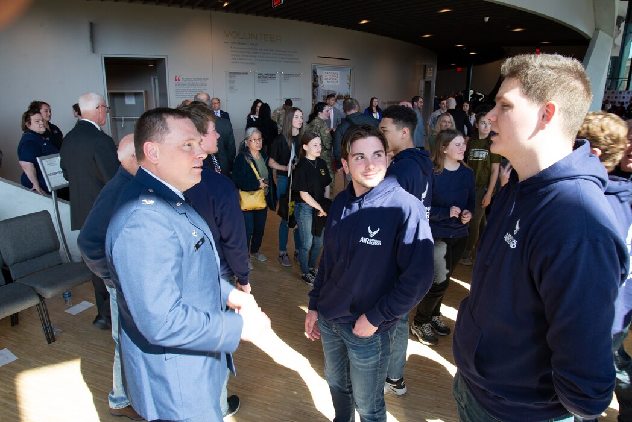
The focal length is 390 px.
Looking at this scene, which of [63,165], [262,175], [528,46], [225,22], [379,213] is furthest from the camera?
[528,46]

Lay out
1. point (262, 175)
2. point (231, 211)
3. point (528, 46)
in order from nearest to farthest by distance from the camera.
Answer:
point (231, 211) → point (262, 175) → point (528, 46)

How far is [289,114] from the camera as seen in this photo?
15.8 feet

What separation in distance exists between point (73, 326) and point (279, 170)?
2.59 meters

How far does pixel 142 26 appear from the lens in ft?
26.3

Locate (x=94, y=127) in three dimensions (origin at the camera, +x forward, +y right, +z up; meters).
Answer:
(3.41, -1.93, 0.73)

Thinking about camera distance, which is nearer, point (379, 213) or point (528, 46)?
point (379, 213)

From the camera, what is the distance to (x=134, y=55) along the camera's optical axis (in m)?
8.05

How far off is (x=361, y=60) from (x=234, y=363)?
36.5 feet

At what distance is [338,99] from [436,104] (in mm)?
7996

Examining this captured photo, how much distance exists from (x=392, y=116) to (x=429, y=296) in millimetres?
1419

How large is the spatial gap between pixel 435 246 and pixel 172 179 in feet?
6.96

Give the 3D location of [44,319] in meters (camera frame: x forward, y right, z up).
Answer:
(3.09, -2.14, -0.85)

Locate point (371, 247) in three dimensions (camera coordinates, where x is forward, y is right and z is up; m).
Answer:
(1.67, 0.24, -0.16)

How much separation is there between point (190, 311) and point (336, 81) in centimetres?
1116

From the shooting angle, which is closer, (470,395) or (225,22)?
(470,395)

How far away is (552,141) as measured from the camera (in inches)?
43.0

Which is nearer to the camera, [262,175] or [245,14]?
[262,175]

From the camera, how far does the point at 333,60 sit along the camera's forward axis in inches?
447

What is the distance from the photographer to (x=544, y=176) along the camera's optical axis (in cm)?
110

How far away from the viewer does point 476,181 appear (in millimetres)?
4336

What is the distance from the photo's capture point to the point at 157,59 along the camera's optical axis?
8469 millimetres

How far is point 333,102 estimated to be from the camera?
8562mm
